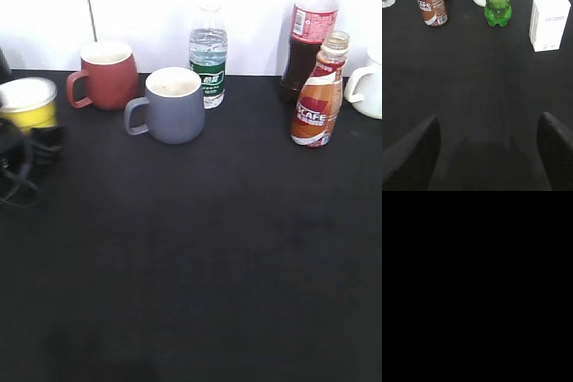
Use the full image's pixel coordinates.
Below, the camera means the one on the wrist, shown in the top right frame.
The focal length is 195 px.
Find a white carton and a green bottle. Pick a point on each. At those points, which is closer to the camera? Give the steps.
White carton: pixel (550, 24), depth ≈ 32.8 cm
Green bottle: pixel (498, 11), depth ≈ 39.6 cm
Depths: 32.8 < 39.6
Closer to the camera: white carton
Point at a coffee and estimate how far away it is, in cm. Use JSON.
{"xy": [432, 11], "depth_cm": 41.1}
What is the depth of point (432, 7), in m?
0.405
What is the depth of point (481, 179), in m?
0.254
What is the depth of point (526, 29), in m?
0.409
